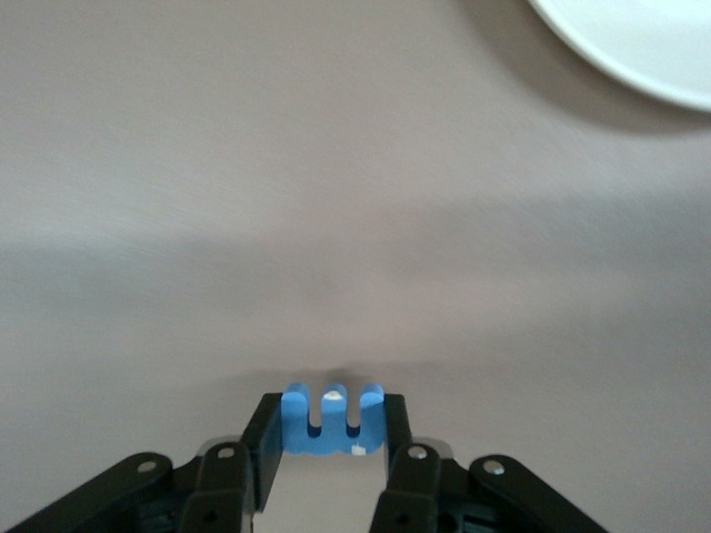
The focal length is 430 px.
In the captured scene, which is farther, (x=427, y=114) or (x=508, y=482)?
(x=427, y=114)

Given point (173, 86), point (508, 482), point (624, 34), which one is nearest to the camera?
point (508, 482)

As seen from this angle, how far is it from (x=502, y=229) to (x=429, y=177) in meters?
0.036

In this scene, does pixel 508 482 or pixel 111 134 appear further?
pixel 111 134

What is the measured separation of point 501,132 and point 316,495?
0.172m

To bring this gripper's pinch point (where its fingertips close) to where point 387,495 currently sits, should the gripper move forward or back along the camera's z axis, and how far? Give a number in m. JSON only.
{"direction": "back", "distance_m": 0.072}

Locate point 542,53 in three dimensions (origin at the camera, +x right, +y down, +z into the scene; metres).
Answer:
(0.071, -0.084, 0.166)

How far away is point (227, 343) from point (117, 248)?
0.197 feet

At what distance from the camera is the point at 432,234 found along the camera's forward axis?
0.174 meters

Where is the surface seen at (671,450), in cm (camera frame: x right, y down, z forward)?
(13.4, 7.7, 18.3)

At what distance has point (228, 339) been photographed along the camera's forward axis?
18.0 centimetres

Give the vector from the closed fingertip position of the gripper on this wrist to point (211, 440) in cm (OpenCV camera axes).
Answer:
(-5.1, 0.8, 1.3)

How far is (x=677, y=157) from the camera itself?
169 millimetres

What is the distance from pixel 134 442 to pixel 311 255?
4.46 inches

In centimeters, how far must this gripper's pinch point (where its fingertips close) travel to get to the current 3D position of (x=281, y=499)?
5.1

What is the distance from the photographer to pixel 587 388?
0.181 m

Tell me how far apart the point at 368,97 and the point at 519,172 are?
0.220 ft

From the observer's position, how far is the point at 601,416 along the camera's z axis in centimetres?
18.2

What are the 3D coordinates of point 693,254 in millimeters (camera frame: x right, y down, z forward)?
(136, -7, 174)

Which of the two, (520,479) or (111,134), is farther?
(111,134)

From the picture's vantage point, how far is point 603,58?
0.475ft

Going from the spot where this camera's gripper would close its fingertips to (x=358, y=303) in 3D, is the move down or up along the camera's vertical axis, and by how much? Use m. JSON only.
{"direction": "up", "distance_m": 0.049}

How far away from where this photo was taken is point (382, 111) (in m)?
0.169

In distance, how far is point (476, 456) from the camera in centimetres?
18.5

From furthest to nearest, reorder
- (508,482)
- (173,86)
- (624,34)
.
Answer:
(173,86), (624,34), (508,482)

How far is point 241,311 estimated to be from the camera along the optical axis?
179mm

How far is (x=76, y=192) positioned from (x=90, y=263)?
0.029m
